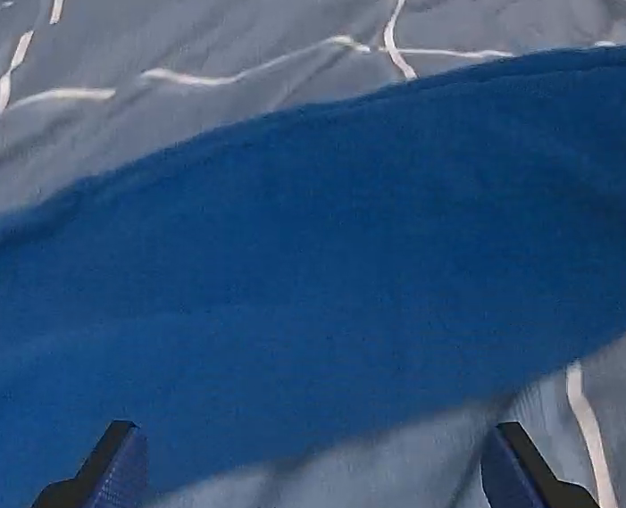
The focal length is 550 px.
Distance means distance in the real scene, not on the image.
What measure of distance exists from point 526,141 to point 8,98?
1.094 ft

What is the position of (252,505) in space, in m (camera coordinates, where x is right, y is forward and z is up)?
(-0.022, 0.182, -0.090)

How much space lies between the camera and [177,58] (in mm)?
369

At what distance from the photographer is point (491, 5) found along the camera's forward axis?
482 mm

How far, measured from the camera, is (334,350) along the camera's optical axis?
0.199 meters

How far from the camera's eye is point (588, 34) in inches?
18.37

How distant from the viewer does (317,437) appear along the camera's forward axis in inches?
7.65

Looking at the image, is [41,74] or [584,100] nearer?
[584,100]

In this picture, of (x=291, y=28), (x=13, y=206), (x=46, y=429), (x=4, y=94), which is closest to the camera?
(x=46, y=429)

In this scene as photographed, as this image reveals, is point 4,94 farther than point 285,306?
Yes

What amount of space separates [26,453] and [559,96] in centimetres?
23.1

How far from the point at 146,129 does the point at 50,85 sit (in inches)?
3.37

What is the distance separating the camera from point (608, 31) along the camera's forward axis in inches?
18.42

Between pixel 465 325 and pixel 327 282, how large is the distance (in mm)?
55

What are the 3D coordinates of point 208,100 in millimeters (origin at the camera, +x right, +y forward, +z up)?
(-70, 355, 104)

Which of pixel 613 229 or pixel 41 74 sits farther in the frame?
pixel 41 74

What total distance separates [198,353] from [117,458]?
10.0 cm

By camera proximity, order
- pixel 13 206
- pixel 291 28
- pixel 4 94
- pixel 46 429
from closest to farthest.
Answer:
1. pixel 46 429
2. pixel 13 206
3. pixel 4 94
4. pixel 291 28

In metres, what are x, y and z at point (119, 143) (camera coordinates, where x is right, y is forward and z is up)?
(-0.120, 0.323, 0.070)

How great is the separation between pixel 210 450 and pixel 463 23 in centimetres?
42.6

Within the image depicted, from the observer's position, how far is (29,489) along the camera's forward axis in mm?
164

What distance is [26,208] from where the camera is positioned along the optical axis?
269 millimetres

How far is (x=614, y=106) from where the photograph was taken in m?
0.176
